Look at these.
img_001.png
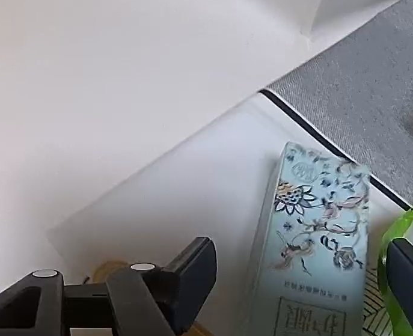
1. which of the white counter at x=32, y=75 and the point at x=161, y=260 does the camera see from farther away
white counter at x=32, y=75
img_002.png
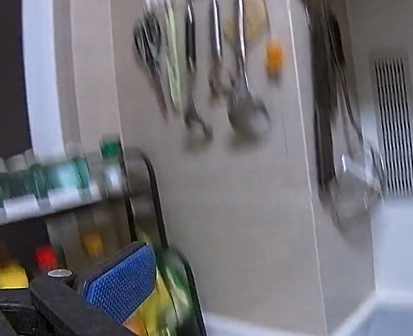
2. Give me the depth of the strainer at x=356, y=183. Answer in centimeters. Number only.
74.2
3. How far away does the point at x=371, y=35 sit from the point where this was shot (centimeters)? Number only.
80.5
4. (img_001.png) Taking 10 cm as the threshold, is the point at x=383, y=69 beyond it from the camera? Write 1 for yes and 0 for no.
1
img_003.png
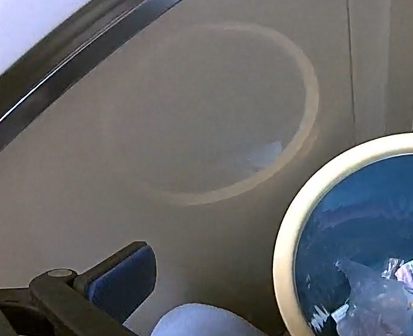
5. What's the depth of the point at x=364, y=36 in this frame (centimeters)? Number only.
41.4
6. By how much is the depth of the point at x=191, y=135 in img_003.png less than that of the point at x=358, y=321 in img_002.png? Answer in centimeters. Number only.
49.2
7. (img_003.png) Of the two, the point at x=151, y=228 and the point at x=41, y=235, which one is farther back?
point at x=151, y=228
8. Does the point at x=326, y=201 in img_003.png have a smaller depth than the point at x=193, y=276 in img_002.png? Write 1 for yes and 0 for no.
1
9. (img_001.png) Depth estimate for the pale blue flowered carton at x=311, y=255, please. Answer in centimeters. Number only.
18.6
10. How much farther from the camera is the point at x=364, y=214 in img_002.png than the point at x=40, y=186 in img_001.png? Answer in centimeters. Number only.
64.2
